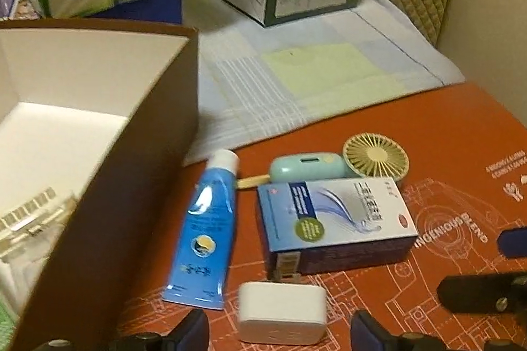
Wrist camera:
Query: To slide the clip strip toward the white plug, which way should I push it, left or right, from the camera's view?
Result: right
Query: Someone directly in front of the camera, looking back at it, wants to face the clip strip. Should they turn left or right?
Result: right
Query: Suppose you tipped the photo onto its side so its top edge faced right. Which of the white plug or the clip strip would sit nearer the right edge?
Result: the clip strip
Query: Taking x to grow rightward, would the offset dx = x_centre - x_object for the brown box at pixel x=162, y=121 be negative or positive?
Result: positive
